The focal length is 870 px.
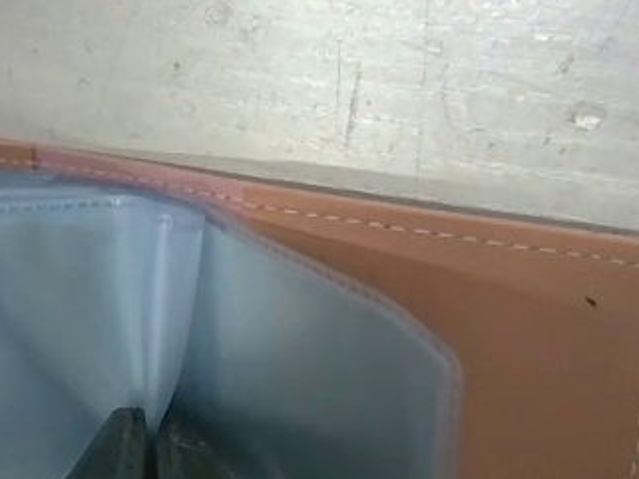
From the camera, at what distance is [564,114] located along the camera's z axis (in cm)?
11.2

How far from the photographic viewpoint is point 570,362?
115mm

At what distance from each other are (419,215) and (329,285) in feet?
0.05

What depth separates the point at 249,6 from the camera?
0.404 ft

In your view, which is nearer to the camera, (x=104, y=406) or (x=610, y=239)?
(x=610, y=239)

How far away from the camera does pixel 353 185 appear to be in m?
0.12

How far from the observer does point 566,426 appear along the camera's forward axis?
0.383ft

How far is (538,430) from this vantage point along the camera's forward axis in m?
0.12

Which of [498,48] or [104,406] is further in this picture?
[104,406]

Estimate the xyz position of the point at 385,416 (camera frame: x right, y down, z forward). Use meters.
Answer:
(0.009, 0.024, 0.118)

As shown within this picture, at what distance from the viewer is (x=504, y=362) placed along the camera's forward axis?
0.386 ft

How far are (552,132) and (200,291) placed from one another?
53mm

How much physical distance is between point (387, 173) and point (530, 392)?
0.04 metres

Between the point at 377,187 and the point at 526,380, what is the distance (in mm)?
32

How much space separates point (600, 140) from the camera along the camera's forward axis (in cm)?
11.1

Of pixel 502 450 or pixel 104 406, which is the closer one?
pixel 502 450

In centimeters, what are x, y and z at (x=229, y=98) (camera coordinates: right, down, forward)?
(-1.3, -2.0, 12.8)

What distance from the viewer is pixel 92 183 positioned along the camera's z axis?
139 millimetres

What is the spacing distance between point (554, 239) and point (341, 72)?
0.04 meters

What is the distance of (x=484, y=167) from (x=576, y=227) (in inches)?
0.53

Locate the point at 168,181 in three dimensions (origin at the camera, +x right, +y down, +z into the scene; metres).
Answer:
(-0.024, -0.009, 0.134)
